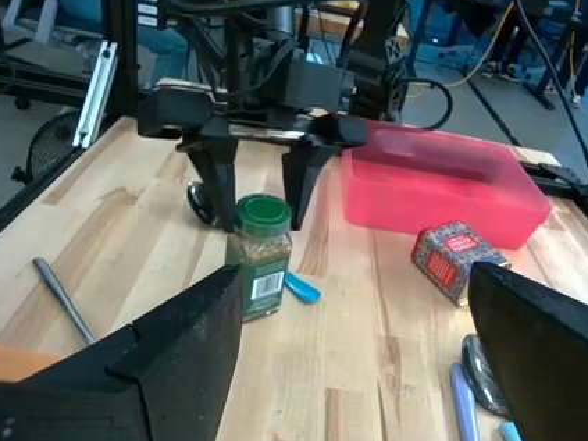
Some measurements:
**After a vertical cut through the gripper's center, which piece, left or right, should I keep to get rid of the green-lidded spice jar?**
right

**Would shifting the gripper slightly leftward, as seen by the camera, bring it nearer to the green lid?**
yes

